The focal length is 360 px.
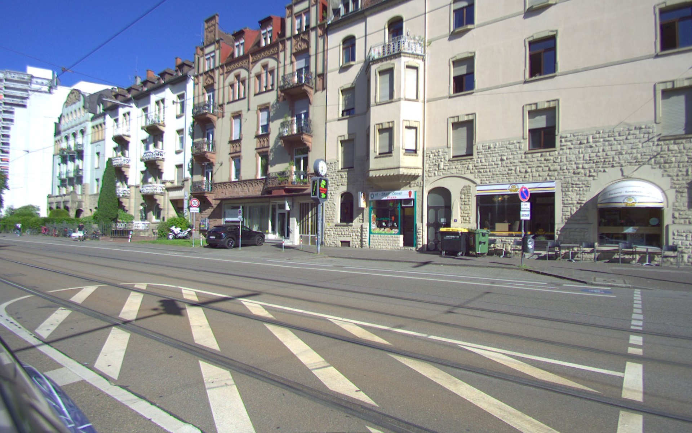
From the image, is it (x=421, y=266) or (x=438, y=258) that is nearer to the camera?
(x=421, y=266)

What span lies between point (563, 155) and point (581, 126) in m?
1.41

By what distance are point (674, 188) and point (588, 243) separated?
368cm

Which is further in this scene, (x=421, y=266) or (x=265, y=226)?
(x=265, y=226)

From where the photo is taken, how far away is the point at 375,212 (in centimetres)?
2351

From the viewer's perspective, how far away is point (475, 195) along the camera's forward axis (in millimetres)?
18965

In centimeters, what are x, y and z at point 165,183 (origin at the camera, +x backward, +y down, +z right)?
(-3682, -321, -1793)

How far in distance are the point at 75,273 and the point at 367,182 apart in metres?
15.8

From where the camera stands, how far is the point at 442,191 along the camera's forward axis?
20237 mm

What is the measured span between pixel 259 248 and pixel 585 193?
1854 cm

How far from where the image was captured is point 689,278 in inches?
443

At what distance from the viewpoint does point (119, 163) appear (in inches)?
1631

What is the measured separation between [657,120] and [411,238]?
13.6m

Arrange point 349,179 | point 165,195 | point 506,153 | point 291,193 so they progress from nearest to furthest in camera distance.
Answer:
point 506,153, point 349,179, point 291,193, point 165,195

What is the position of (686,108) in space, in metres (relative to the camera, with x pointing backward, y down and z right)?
(-14.47, -4.16, 13.92)

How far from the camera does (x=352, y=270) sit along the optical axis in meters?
14.2

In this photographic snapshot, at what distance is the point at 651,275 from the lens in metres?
11.7

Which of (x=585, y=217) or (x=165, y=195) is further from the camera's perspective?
(x=165, y=195)

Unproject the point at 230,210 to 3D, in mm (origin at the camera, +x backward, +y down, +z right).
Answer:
(-30960, -400, -9516)

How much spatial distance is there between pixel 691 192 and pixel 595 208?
10.3ft

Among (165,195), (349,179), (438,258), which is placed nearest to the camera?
(438,258)

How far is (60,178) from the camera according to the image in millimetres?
53138

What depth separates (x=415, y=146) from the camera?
68.3 ft
